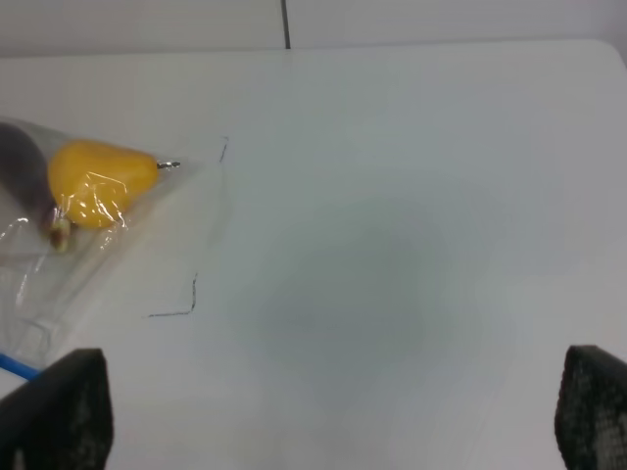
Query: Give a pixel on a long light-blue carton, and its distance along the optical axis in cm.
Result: Not in this picture
Query: Is a yellow pear visible?
Result: Yep
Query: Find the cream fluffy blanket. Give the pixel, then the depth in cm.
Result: Not in view
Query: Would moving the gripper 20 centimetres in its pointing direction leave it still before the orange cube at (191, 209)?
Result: Not in this picture
